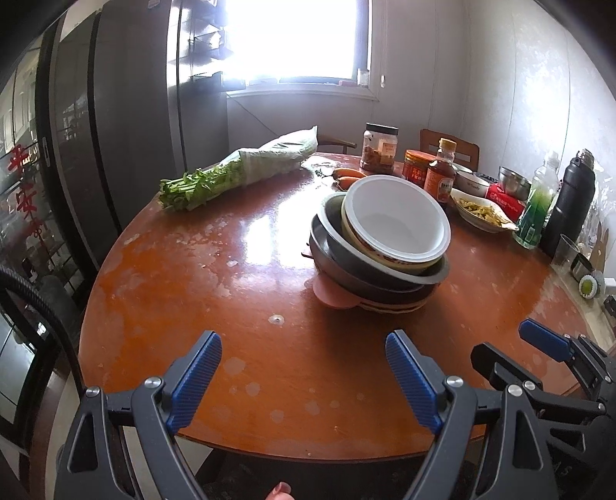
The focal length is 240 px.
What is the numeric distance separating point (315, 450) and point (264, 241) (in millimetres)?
256

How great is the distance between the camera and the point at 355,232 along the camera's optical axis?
0.194m

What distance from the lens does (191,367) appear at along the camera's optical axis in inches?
3.13

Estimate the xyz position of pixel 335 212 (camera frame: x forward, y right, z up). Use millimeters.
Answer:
(229, 29, 55)

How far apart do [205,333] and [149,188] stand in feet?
3.458

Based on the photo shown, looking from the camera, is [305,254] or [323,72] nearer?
[305,254]

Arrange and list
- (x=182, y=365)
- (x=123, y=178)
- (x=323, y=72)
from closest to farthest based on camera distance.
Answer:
(x=182, y=365), (x=123, y=178), (x=323, y=72)

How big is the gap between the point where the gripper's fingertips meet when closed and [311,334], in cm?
7.9

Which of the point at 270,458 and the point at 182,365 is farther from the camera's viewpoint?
the point at 270,458

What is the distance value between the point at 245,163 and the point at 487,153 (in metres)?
1.381

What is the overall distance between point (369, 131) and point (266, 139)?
964 millimetres

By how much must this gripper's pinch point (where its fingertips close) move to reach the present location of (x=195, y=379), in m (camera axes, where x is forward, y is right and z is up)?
(-0.051, -0.044, -0.009)

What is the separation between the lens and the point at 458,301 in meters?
0.240

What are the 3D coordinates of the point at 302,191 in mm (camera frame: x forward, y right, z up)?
(458, -7, 156)

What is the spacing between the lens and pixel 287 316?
0.723ft

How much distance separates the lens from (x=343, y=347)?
19.6 cm

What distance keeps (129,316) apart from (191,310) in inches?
3.06

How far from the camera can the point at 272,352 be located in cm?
19.0

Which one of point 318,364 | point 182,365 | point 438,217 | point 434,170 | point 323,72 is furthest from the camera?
point 323,72

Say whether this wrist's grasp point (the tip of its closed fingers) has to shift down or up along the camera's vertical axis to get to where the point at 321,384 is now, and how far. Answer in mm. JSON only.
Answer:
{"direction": "down", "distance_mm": 56}

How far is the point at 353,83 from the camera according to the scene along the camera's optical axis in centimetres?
109.4

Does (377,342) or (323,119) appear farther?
(323,119)

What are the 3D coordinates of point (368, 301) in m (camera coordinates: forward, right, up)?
(0.193, 0.053, -0.028)

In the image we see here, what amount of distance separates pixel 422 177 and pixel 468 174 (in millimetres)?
271

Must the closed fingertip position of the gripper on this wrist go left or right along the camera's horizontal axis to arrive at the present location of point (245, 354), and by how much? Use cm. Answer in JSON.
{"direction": "left", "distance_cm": 5.1}

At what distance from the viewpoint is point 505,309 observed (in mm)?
228

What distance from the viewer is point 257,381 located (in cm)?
16.8
